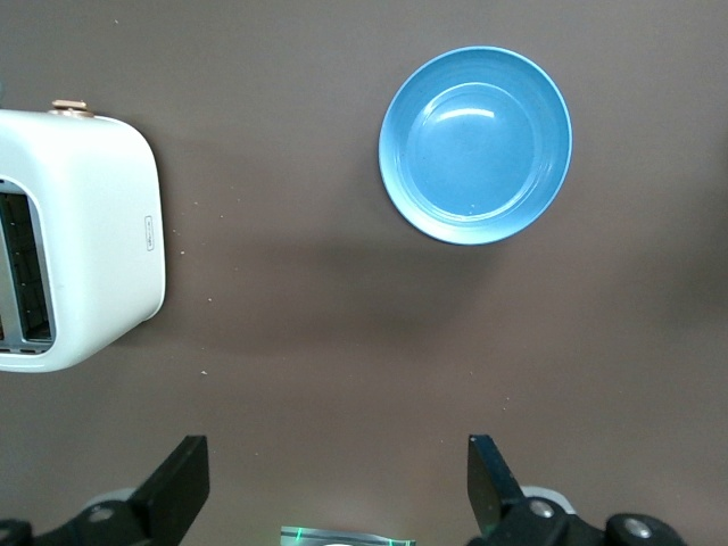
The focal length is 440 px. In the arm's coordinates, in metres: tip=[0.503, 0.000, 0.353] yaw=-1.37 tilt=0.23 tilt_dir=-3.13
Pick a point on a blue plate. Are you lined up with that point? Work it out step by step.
Blue plate: at (476, 135)
Going straight down, the gripper lands at: (372, 235)
Error right in the picture ≈ 0.113 m
Error up in the picture ≈ 0.108 m
Picture right, in the arm's axes = (cos(yaw), sin(yaw)) = (cos(-1.37), sin(-1.37)) = (0.199, -0.980)
Picture up, in the arm's axes = (-sin(yaw), cos(yaw)) = (0.980, 0.199)
Move = error right · picture right + error up · picture up = 0.113 · (0.199, -0.980) + 0.108 · (0.980, 0.199) = (0.128, -0.089) m
Goal = tip + move = (0.503, 0.000) + (0.128, -0.089) = (0.631, -0.089) m
Distance to move = √(0.128² + (-0.089)²) = 0.156 m
Lined up (within 0.02 m)? 0.156 ≥ 0.02, so no
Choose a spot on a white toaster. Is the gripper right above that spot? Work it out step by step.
White toaster: at (82, 245)
Going straight down, the gripper lands at: (372, 235)
Error right in the picture ≈ -0.240 m
Error up in the picture ≈ 0.026 m (as if seen from straight overhead; perspective puts the point's pixel below the landing spot)
Picture right, in the arm's axes = (cos(yaw), sin(yaw)) = (cos(-1.37), sin(-1.37)) = (0.199, -0.980)
Picture up, in the arm's axes = (-sin(yaw), cos(yaw)) = (0.980, 0.199)
Move = error right · picture right + error up · picture up = -0.240 · (0.199, -0.980) + 0.026 · (0.980, 0.199) = (-0.022, 0.240) m
Goal = tip + move = (0.503, 0.000) + (-0.022, 0.240) = (0.481, 0.240) m
Distance to move = √((-0.022)² + 0.240²) = 0.241 m
Lined up (within 0.02 m)? 0.241 ≥ 0.02, so no
